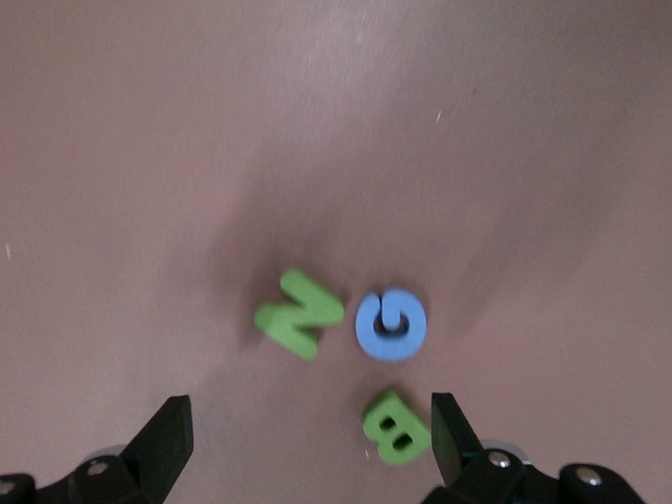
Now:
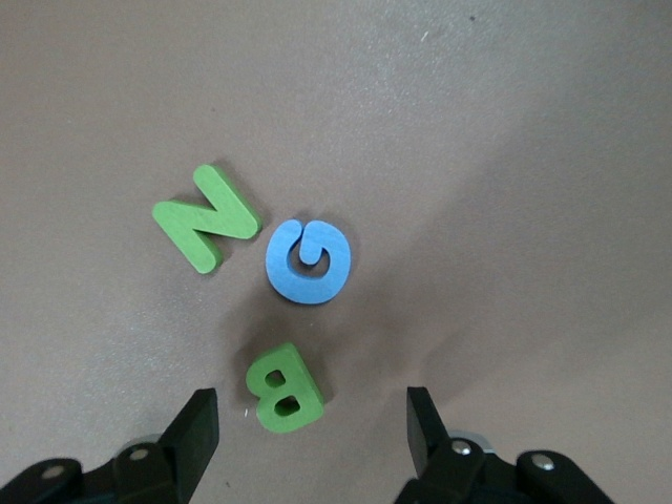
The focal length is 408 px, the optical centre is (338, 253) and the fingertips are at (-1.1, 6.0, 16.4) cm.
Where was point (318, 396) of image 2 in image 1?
[425, 428]
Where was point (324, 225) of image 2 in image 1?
[397, 293]
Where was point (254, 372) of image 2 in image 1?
[369, 423]
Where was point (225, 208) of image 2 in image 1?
[314, 302]
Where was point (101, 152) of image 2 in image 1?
[195, 283]
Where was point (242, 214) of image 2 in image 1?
[329, 305]
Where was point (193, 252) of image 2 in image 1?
[297, 345]
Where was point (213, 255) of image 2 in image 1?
[313, 343]
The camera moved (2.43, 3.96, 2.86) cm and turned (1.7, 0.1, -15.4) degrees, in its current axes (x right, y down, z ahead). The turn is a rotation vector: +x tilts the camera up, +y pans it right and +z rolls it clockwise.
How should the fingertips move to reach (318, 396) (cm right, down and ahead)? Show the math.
Same point in image 1: (425, 428)
Lens distortion: small
Corrected for the turn = (425, 428) rotated by (-1.7, -0.1, 15.4) degrees = (374, 459)
Parallax in y = 459 - 396 = 63 px
Pixels from centre = 459 - 253 = 206 px
Depth = (focal length × move down - pixels from centre × move ahead) / parallax = (408 × 3.96 - 206 × 2.86) / 63 = (1615.68 - 589.16) / 63 = 1026.52 / 63 = 16.3 cm
Right of the camera = (x - centre x) × depth / focal length = (318 - 338) × 16.3 / 408 = -0.8 cm
Down from the camera = (y - centre y) × depth / focal length = (396 - 253) × 16.3 / 408 = 5.7 cm
From the fingertips = (right, down, depth) - fingertips = (-0.8, 5.7, 16.3) - (-1.1, 6.0, 16.4) = (0.3, -0.3, -0.1) cm
Between the fingers? yes
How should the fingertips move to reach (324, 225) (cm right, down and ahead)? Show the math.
Same point in image 1: (397, 293)
Lens distortion: small
Corrected for the turn = (397, 293) rotated by (-1.7, -0.1, 15.4) degrees = (382, 319)
Parallax in y = 319 - 225 = 94 px
Pixels from centre = 319 - 253 = 66 px
Depth = (focal length × move down - pixels from centre × move ahead) / parallax = (408 × 3.96 - 66 × 2.86) / 94 = (1615.68 - 188.76) / 94 = 1426.92 / 94 = 15.2 cm
Right of the camera = (x - centre x) × depth / focal length = (324 - 338) × 15.2 / 408 = -0.5 cm
Down from the camera = (y - centre y) × depth / focal length = (225 - 253) × 15.2 / 408 = -1.0 cm
From the fingertips = (right, down, depth) - fingertips = (-0.5, -1.0, 15.2) - (-1.1, 6.0, 16.4) = (0.6, -7.0, -1.2) cm
Between the fingers? no
